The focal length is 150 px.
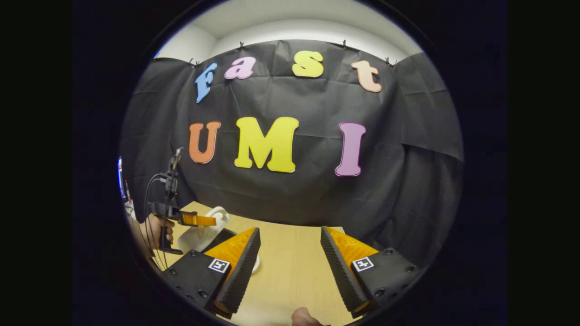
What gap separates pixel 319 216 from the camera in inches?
30.37

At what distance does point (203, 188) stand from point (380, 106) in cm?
128.6

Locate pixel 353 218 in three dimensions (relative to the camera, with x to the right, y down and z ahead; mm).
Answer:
(384, 377, 771)

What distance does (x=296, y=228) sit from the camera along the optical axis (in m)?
0.758

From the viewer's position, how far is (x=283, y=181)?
0.729 m

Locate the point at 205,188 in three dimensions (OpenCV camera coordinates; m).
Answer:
(-0.587, 0.176, 0.841)

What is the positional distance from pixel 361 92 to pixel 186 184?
1.419 meters

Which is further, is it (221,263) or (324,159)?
(324,159)

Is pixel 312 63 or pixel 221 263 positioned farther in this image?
pixel 312 63

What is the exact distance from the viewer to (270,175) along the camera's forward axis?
736 millimetres

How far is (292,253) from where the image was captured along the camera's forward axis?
0.538 m

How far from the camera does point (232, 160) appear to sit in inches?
30.00

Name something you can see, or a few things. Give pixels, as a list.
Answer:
- suitcase (204, 233)

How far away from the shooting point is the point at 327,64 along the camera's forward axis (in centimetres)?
64.4

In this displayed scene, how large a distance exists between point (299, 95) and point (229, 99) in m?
0.438

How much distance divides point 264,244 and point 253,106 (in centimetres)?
81.9

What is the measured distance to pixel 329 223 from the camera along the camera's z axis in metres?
0.780

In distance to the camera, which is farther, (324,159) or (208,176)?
(208,176)
